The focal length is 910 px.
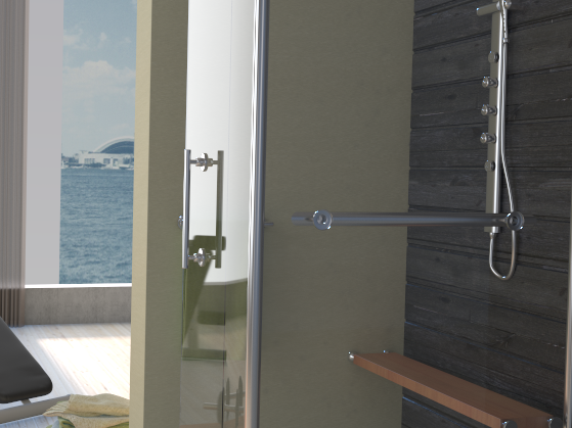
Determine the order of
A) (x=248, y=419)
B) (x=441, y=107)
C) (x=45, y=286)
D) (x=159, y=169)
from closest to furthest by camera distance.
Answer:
(x=248, y=419), (x=441, y=107), (x=159, y=169), (x=45, y=286)

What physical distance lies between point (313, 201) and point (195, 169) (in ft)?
1.51

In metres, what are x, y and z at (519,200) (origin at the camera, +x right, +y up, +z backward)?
(0.54, 0.03, -2.18)

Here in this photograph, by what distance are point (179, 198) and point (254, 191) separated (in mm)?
848

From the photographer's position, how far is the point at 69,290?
6.35 metres

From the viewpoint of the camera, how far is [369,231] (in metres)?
2.04

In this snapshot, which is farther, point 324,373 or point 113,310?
point 113,310

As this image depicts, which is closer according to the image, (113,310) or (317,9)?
(317,9)

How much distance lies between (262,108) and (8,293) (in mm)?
4657

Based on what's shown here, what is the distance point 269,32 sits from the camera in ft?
6.32

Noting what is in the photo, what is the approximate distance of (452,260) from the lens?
2124mm

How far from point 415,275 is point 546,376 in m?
0.44

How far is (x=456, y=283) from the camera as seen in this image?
2131 millimetres

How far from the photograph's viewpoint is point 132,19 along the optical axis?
3593 cm

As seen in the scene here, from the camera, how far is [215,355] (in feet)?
7.11

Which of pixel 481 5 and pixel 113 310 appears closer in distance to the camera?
pixel 481 5

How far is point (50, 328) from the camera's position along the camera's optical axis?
6.16 metres

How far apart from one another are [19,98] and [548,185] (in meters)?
4.63

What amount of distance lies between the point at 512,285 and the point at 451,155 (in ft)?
1.14

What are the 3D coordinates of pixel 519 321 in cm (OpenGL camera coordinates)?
(55, -25, -220)

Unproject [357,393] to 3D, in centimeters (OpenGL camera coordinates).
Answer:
(16, -40, -205)

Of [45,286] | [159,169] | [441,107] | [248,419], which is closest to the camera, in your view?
[248,419]

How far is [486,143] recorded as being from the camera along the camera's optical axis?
2.14m
